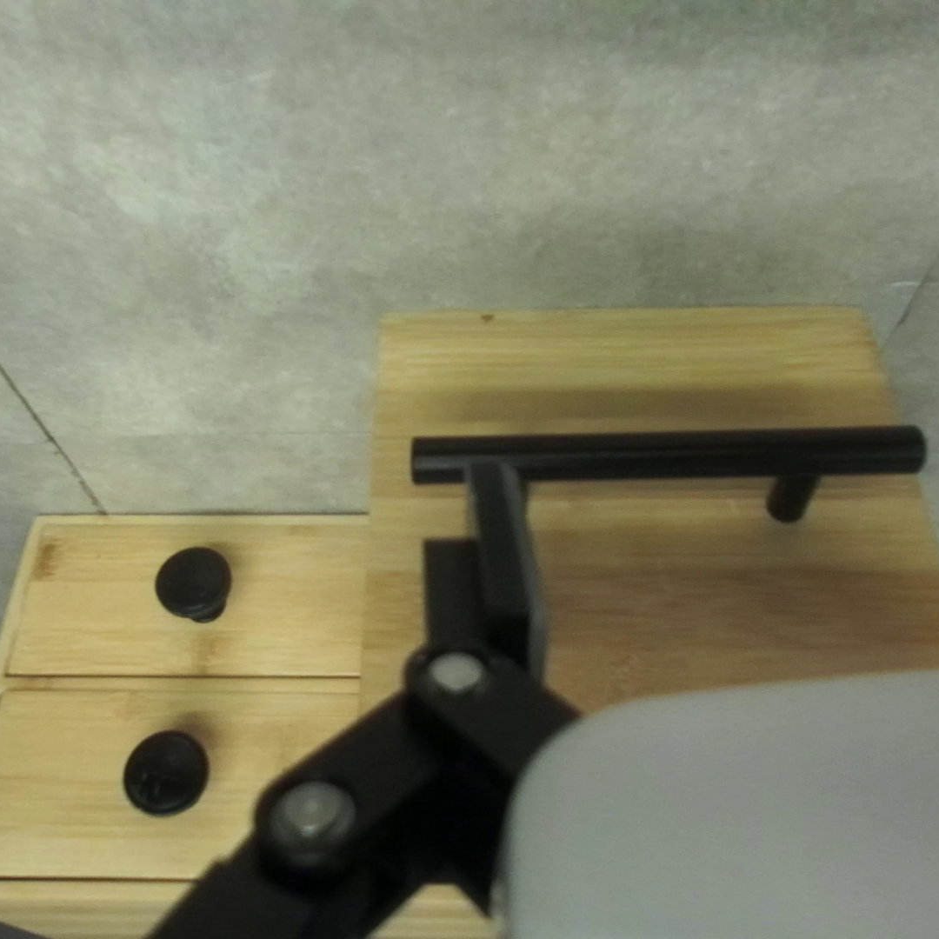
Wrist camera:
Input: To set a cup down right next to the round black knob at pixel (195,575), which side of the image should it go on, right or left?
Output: left
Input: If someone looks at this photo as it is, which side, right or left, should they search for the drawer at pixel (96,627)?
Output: left
